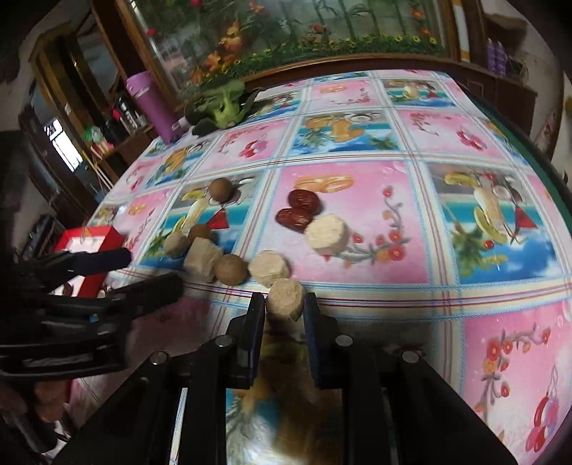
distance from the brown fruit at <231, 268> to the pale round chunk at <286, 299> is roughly 43 mm
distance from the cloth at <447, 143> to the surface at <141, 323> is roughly 350 mm
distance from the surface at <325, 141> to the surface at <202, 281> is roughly 193 mm
